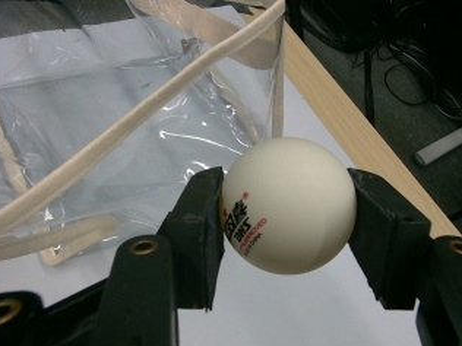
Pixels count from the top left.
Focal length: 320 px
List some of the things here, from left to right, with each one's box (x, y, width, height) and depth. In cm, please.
- black cable: [303, 15, 73, 39], 154.4 cm
- black cable: [364, 51, 10, 75], 159.0 cm

